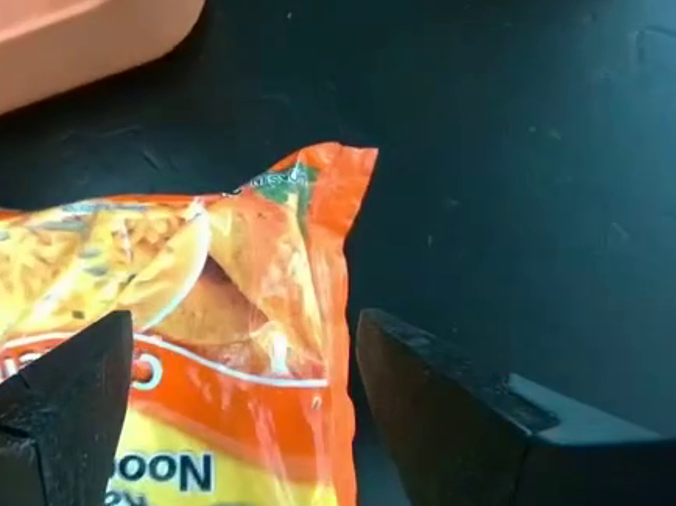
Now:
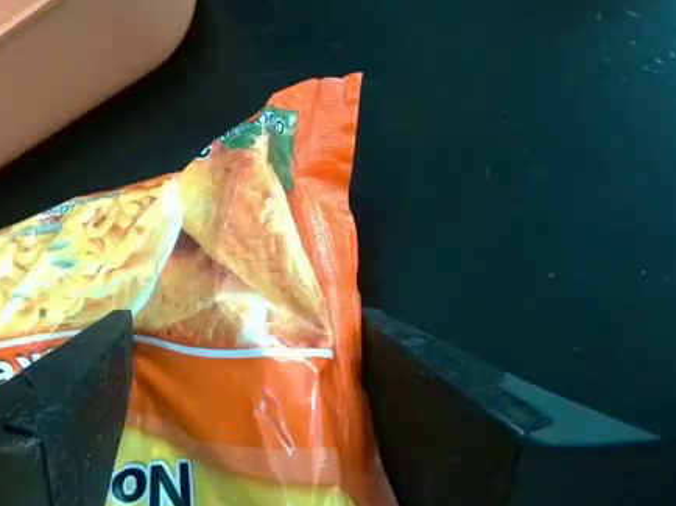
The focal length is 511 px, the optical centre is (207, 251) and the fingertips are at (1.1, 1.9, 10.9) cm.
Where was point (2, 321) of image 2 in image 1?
[35, 316]
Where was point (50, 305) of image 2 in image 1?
[85, 309]
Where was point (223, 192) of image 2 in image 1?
[255, 236]
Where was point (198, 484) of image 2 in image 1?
[218, 472]
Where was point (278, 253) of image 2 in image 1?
[298, 300]
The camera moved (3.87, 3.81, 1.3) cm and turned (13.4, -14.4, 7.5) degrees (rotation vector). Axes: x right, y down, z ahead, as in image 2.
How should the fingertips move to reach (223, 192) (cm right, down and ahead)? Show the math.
In image 1: (255, 236)
Lens distortion: small
With the camera's turn undone = (255, 236) rotated by (-13.4, 14.4, -7.5) degrees = (399, 344)
Shift in x = 399 − 223 = 176 px
Pixels from centre = 399 − 207 = 192 px
Depth = (focal length × move right − pixels from centre × move ahead) / shift = (511 × 3.87 − 192 × 1.3) / 176 = (1977.57 − 249.6) / 176 = 1727.97 / 176 = 9.8 cm
Right of the camera = (x − centre x) × depth / focal length = (223 − 207) × 9.8 / 511 = 0.3 cm
Down from the camera = (y − centre y) × depth / focal length = (192 − 251) × 9.8 / 511 = -1.1 cm
Offset = (right, down, depth) − fingertips = (0.3, -1.1, 9.8) − (1.1, 1.9, 10.9) = (-0.8, -3.0, -1.1) cm
Would closing now pinch that exact spot? no
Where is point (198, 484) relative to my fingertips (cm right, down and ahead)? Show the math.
In image 1: (218, 472)
Lens distortion: small
With the camera's turn undone = (218, 472) rotated by (-13.4, 14.4, -7.5) degrees = (406, 636)
Shift in x = 406 − 198 = 208 px
Pixels from centre = 406 − 207 = 199 px
Depth = (focal length × move right − pixels from centre × move ahead) / shift = (511 × 3.87 − 199 × 1.3) / 208 = (1977.57 − 258.7) / 208 = 1718.87 / 208 = 8.3 cm
Right of the camera = (x − centre x) × depth / focal length = (198 − 207) × 8.3 / 511 = -0.1 cm
Down from the camera = (y − centre y) × depth / focal length = (484 − 251) × 8.3 / 511 = 3.8 cm
Offset = (right, down, depth) − fingertips = (-0.1, 3.8, 8.3) − (1.1, 1.9, 10.9) = (-1.2, 1.9, -2.6) cm
Would closing now pinch that exact spot? maybe
